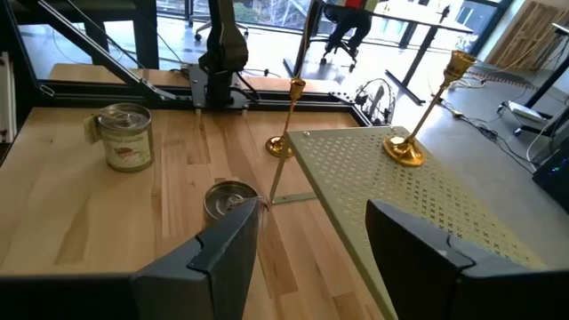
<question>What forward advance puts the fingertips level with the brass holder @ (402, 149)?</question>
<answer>Something like 0.313 m.</answer>
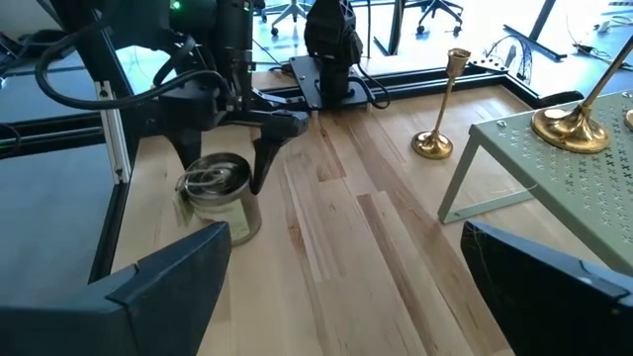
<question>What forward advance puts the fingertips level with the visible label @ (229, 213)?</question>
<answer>Something like 0.224 m.</answer>
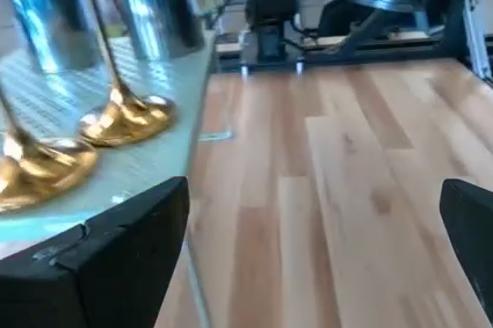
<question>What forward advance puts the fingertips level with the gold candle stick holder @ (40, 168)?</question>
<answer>Something like 0.088 m.</answer>
